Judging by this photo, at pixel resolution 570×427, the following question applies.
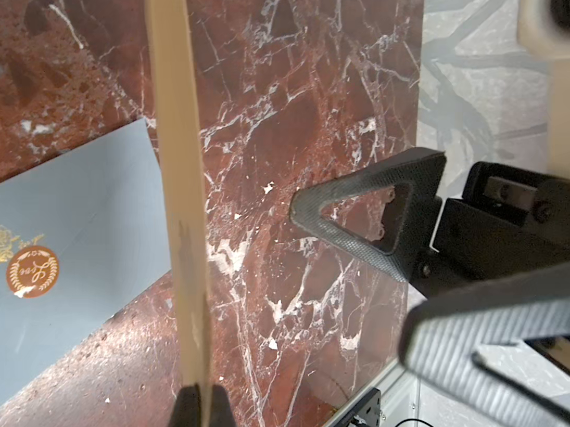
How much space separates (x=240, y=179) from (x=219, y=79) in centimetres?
8.5

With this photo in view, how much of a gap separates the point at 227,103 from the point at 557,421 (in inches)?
10.56

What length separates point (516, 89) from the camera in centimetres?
67.5

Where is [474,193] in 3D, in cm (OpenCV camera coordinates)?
(8.7, -1.0, 19.5)

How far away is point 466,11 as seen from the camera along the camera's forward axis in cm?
69.4

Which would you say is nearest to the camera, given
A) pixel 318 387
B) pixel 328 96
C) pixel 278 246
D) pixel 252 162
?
pixel 252 162

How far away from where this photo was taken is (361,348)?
578mm

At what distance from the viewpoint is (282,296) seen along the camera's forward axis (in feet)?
1.306

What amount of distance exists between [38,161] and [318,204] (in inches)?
6.36

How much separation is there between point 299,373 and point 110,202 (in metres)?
0.320

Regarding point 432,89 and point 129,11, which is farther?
point 432,89

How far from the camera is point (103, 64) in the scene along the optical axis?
20.7 centimetres

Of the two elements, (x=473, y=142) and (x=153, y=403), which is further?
(x=473, y=142)

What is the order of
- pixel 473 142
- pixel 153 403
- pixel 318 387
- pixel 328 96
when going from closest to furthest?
1. pixel 153 403
2. pixel 328 96
3. pixel 318 387
4. pixel 473 142

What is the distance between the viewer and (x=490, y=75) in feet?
2.263

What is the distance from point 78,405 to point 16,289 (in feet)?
0.301

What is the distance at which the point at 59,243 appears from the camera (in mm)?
193

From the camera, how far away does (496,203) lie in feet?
0.614

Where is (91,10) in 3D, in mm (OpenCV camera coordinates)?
(-122, -121, 197)

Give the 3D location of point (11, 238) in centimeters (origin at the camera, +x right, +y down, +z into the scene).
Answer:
(-15.6, 1.4, 17.1)

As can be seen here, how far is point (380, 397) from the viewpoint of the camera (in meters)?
0.636

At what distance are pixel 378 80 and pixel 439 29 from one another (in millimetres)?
275

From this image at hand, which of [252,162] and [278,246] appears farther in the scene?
[278,246]
